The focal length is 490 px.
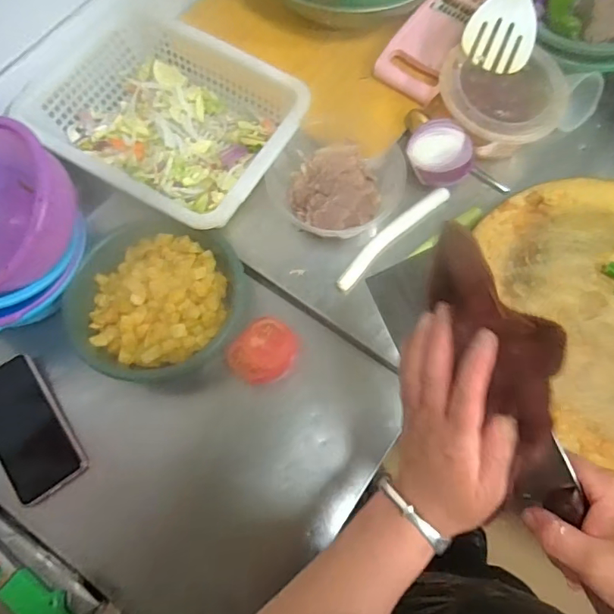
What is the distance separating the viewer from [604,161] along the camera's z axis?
2.177 ft

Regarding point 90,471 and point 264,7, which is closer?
point 90,471

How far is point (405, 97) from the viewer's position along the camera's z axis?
67.2 centimetres

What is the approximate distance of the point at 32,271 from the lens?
56.2 centimetres

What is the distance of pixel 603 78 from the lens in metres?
0.64

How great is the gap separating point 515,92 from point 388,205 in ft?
0.80

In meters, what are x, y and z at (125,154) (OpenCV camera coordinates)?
(-0.237, -0.205, 0.665)

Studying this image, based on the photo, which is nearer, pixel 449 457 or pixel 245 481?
pixel 449 457

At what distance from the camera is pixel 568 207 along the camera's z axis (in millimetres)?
575

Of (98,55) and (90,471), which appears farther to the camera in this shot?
(98,55)

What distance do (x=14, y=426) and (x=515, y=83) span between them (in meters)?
0.75

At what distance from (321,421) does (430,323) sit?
309mm

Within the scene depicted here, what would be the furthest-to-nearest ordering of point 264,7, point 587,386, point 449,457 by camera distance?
1. point 264,7
2. point 587,386
3. point 449,457

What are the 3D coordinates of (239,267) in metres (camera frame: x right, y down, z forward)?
(-0.078, -0.050, 0.599)

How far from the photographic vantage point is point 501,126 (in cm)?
60.4

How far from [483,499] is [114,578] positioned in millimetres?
443

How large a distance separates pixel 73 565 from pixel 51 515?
58mm

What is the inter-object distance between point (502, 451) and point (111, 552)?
1.541ft

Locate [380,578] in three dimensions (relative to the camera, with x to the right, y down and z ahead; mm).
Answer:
(50, 180, 329)

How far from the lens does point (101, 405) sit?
630mm

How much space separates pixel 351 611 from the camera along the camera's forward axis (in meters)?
0.32

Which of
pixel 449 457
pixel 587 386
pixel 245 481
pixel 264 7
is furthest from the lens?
pixel 264 7

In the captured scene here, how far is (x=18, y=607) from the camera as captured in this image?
0.51 m
